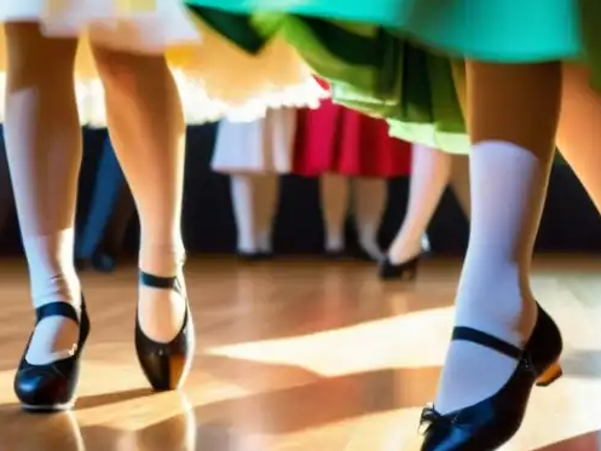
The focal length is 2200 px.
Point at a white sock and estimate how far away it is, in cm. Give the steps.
Location: (495, 271)
Edge pixels: (468, 405), (515, 145)
Size in pixels = √((515 − 468)² + (405 − 145)²) = 264 px
Actual size ≈ 31.7 cm
Distance from the camera = focal length × actual size / size in pixels = 2200 × 31.7 / 264 = 264.2 cm
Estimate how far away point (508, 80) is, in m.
2.646
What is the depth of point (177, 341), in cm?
326.0
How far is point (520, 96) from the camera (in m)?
2.645
